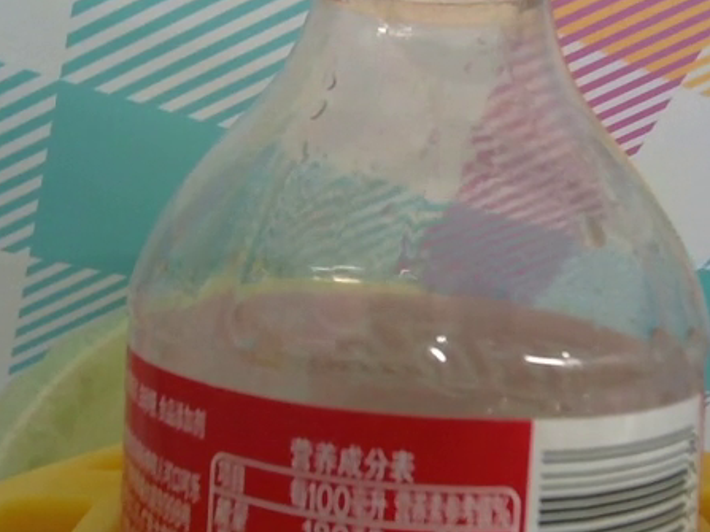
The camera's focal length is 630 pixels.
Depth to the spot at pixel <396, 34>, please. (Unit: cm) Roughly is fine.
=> 7 cm or so.
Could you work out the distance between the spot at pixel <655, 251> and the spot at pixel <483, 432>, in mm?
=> Just about 26 mm.
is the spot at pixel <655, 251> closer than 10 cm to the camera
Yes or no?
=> yes
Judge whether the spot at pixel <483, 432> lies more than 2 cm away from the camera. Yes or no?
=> yes
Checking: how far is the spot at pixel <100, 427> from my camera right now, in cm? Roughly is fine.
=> Close to 20 cm.
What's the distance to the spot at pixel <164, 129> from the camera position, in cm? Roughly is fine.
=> Its depth is about 26 cm.
